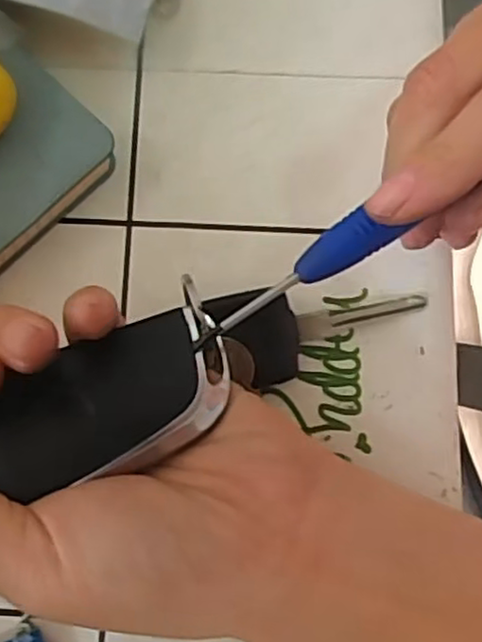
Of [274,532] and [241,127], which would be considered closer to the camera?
[274,532]

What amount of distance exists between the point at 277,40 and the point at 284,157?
4.5 cm

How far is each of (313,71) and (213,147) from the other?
0.147 ft

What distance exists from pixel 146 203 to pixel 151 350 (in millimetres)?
68

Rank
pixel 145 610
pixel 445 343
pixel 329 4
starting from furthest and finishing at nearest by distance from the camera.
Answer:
pixel 329 4, pixel 445 343, pixel 145 610

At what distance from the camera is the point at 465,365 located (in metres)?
0.352

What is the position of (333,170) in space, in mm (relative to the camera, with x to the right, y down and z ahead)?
(30, -50, 227)

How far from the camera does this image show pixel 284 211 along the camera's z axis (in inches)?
8.85

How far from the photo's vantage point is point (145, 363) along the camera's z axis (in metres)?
0.173

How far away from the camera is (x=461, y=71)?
6.85 inches

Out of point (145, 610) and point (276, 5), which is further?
point (276, 5)

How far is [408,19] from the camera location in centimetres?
23.9

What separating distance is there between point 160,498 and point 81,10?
0.155 metres

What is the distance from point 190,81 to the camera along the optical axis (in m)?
0.231

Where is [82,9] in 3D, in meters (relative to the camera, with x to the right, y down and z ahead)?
(-0.051, -0.101, 0.212)

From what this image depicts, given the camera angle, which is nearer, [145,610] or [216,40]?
[145,610]

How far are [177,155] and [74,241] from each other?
4.5 centimetres

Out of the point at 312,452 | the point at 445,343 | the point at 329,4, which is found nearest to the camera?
the point at 312,452

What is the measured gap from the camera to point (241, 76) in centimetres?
23.2

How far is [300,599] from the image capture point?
157 mm

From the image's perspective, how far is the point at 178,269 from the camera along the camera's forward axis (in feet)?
0.717

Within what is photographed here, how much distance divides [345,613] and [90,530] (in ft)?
0.202

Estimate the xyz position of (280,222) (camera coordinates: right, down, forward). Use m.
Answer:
(0.012, -0.033, 0.224)
